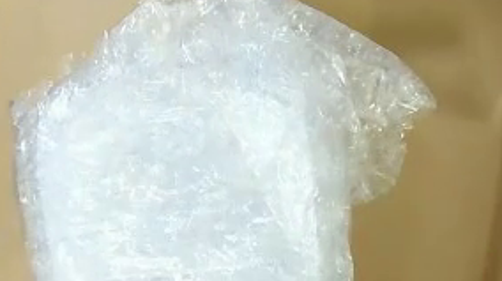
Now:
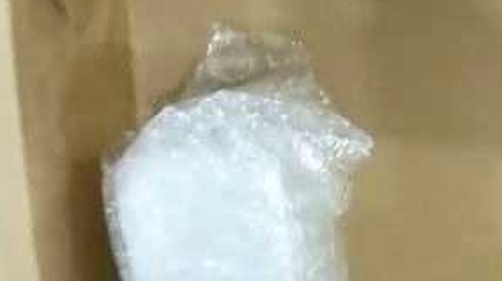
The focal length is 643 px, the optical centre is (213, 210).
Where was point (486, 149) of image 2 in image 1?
[444, 116]
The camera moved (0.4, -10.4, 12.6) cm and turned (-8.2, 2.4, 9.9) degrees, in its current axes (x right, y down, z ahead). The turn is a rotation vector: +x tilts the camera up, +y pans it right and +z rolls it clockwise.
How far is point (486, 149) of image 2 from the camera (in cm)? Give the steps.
Match in image 1: (444, 116)
Lens distortion: too large to triangulate
Estimated depth ≈ 22.0 cm
